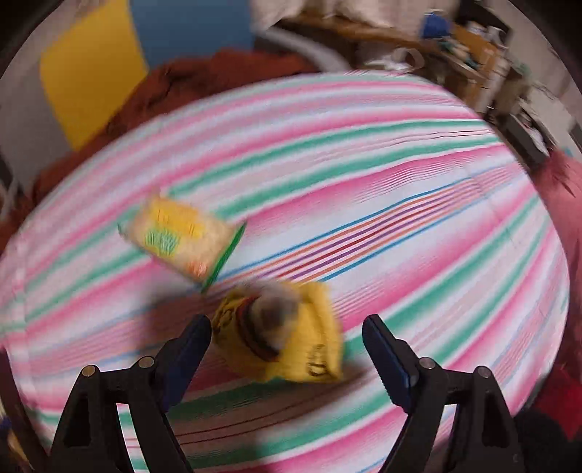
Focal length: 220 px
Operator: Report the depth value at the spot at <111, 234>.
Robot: 17 centimetres
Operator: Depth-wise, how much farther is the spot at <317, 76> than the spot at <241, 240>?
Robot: 10 centimetres
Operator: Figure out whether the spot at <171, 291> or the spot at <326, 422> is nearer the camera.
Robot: the spot at <326, 422>
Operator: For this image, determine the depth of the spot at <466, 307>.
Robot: 14 centimetres
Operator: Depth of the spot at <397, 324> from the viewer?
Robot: 14 centimetres
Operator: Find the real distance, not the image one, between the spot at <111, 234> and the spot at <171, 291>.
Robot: 10 centimetres
